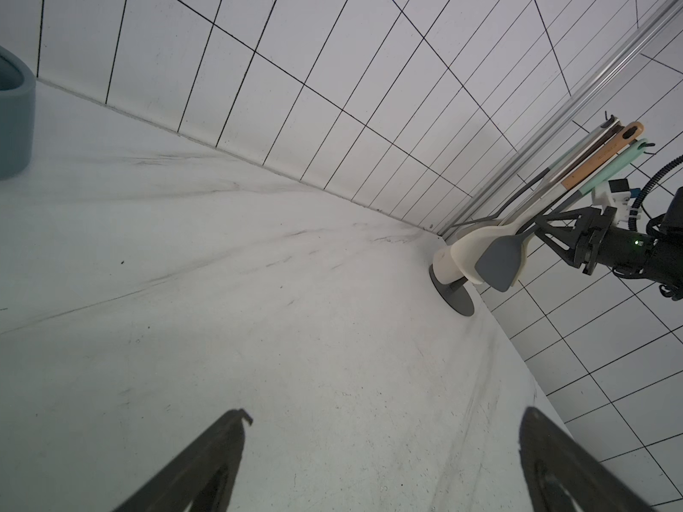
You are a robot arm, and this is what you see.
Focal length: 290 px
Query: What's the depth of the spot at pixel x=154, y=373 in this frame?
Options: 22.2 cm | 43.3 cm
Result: 22.2 cm
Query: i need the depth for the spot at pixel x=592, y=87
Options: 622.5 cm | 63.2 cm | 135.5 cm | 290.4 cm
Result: 63.2 cm
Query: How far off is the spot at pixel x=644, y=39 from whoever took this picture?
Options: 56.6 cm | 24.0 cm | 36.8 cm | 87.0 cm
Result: 56.6 cm
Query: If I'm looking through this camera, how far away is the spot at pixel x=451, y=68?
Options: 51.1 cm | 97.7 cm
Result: 51.1 cm
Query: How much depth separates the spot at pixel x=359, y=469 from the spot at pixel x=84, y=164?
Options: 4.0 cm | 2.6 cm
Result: 4.0 cm
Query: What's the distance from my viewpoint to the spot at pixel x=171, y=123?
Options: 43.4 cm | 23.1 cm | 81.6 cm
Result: 43.4 cm
